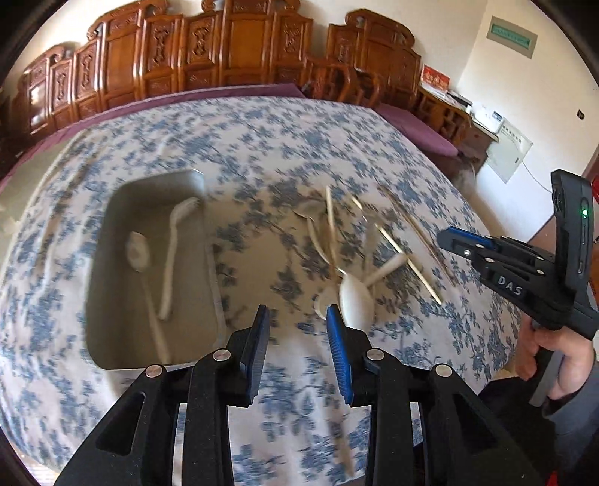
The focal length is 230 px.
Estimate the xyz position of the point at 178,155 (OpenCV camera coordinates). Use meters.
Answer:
(-0.209, -0.171, 0.333)

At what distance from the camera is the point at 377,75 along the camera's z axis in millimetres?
654

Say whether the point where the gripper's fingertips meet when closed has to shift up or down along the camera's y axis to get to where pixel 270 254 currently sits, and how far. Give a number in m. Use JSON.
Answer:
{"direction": "up", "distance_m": 0.034}

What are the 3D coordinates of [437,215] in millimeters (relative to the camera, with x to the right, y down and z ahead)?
(251, -71, 360)

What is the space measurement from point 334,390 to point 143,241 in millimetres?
242

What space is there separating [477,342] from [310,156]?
1.308 feet

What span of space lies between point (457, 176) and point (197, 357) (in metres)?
1.840

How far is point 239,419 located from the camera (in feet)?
0.494

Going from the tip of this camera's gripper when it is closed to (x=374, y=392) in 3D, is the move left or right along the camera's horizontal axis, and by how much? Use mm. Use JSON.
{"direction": "right", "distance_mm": 25}

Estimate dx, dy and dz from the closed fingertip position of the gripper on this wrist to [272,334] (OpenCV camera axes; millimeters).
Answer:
(-24, 39, 71)

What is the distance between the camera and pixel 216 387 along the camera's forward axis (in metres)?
0.060

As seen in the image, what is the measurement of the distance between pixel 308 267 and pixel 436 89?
1844 millimetres

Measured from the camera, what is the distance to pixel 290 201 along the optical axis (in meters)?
0.306

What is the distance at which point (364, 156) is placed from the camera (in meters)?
0.426

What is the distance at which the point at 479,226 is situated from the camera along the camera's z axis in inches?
14.98

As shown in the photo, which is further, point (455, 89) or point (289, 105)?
point (455, 89)

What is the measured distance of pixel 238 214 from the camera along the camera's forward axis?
0.277 metres

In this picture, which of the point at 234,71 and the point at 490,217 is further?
the point at 490,217

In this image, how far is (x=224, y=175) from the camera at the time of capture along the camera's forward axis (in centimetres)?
31.7

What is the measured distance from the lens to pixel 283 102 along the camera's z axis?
0.553 metres

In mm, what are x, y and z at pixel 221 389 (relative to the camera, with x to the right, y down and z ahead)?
(-25, 44, 62)

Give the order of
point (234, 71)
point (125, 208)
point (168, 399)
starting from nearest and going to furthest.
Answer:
point (168, 399)
point (125, 208)
point (234, 71)

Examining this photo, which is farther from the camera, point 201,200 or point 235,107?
point 235,107

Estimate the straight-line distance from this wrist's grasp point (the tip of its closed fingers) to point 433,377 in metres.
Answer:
0.084

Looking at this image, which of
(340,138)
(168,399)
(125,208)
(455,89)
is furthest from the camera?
(455,89)

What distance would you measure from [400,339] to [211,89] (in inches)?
50.02

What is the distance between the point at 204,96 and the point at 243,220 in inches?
37.23
